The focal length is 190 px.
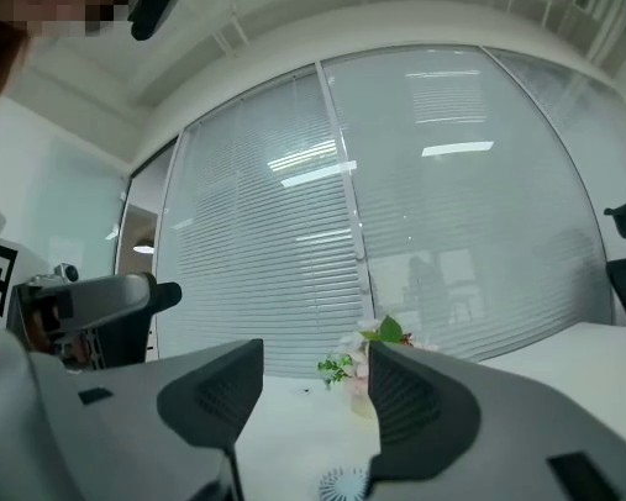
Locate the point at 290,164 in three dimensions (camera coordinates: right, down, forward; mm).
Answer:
(-94, -360, 736)

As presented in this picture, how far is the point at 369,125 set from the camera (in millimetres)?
649

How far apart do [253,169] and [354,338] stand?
0.795 meters

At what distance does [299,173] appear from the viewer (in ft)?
2.334

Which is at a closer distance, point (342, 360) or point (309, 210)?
point (342, 360)

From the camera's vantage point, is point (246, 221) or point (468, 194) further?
point (246, 221)

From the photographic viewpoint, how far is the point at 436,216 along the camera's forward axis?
513mm

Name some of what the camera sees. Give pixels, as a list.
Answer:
- fan [343, 485]

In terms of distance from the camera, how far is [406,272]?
51.1 centimetres

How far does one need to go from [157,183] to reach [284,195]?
149.9 centimetres

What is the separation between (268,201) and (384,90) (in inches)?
29.18

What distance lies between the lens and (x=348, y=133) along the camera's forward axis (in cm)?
66.8

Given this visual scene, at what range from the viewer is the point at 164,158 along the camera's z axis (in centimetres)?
124.3

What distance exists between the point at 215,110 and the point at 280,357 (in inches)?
60.77

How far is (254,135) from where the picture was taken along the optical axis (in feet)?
2.809

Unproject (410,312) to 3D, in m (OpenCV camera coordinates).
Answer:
(0.282, 0.180, 0.483)

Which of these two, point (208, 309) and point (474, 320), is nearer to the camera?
point (474, 320)

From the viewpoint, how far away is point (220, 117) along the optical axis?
3.350ft
